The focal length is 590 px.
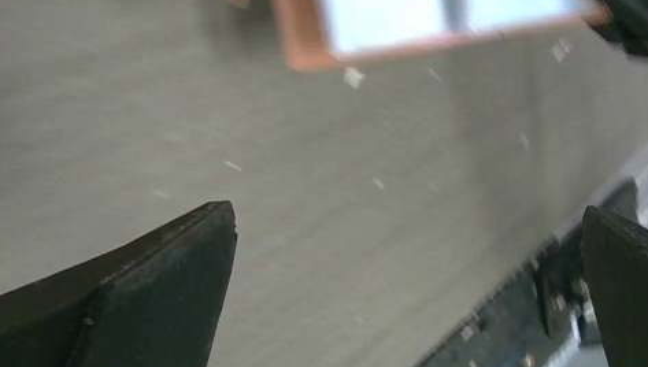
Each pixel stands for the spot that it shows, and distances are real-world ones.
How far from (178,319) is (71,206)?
12.9 centimetres

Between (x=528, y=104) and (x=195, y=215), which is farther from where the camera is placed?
(x=528, y=104)

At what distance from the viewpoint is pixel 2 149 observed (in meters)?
0.214

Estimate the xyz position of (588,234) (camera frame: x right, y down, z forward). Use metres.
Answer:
(0.063, 0.012, 0.134)

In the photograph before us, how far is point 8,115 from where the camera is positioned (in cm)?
21.3

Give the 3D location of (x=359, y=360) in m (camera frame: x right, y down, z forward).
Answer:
(0.022, 0.101, 0.345)

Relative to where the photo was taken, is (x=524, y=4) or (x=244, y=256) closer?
(x=524, y=4)

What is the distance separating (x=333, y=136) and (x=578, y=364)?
392 millimetres

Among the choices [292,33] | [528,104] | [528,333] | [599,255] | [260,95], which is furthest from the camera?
[528,333]

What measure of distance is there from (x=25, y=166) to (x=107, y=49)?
0.050 meters

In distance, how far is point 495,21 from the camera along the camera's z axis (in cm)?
24.7

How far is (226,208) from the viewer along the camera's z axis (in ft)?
0.493

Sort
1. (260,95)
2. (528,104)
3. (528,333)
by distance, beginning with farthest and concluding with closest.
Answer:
(528,333) → (528,104) → (260,95)

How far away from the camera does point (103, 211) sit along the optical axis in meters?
0.238

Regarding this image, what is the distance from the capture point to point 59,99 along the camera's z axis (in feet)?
0.729

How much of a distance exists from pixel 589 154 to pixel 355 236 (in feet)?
0.971

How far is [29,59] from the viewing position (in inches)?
8.42

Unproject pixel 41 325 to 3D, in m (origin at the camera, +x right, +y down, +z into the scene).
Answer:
(-0.034, 0.017, 0.081)

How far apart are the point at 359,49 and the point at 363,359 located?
192 millimetres

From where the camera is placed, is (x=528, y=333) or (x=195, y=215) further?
(x=528, y=333)

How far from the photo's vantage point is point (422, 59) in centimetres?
34.3

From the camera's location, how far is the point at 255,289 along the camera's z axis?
0.950ft

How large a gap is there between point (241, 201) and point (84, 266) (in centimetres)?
17.1
